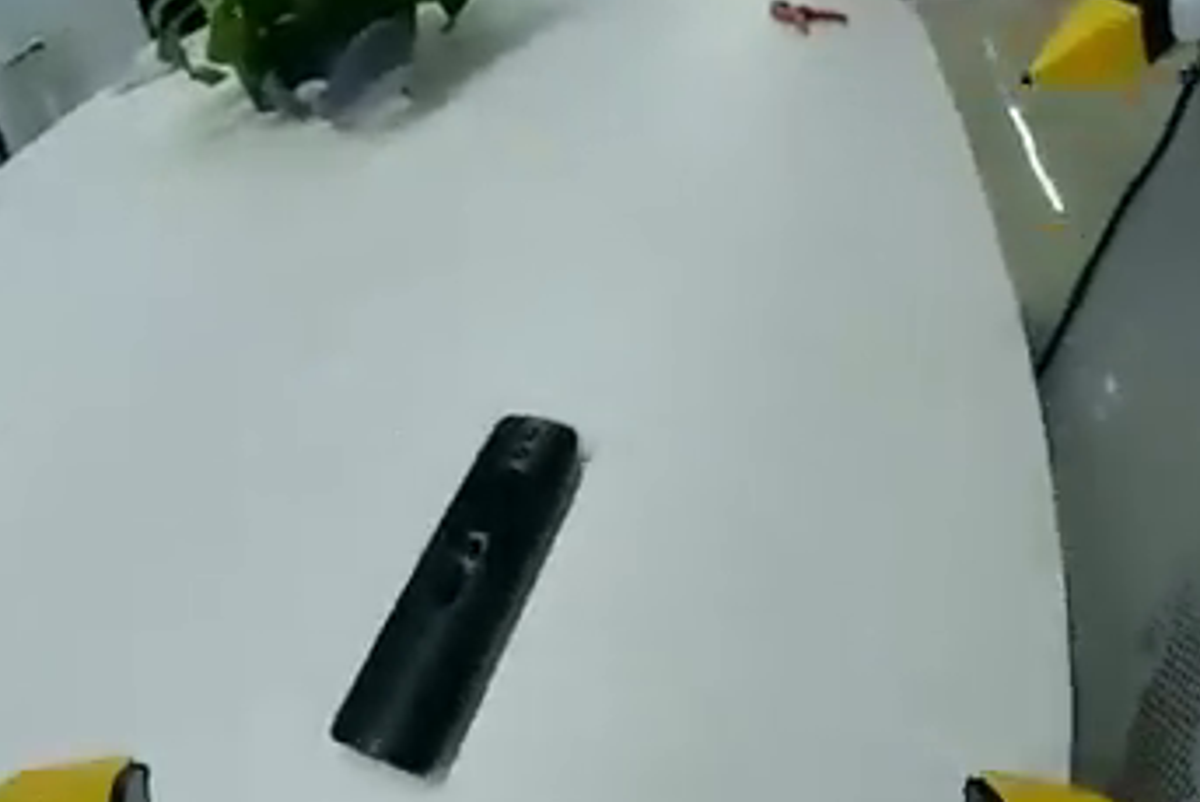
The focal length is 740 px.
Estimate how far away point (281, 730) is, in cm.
24.1
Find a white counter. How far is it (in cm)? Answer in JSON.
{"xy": [736, 316], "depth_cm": 36.0}
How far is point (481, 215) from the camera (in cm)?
45.6
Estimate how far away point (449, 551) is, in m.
0.268
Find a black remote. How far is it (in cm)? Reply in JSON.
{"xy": [460, 639], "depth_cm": 24.5}
